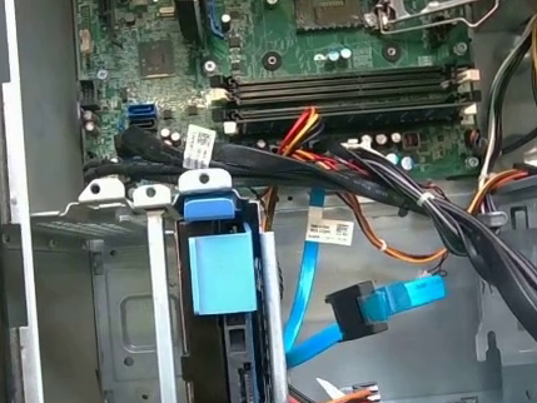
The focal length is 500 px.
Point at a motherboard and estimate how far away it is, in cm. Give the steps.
Pixel: (224, 36)
Edges: (78, 59), (470, 59)
Apparent span = 470 - 78 = 392 px
Real span ≈ 24.4 cm
Depth = focal length * real span / apparent span = 500 * 24.4 / 392 = 31.1 cm
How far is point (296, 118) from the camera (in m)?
0.278
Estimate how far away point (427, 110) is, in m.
0.282
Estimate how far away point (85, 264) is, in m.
0.305
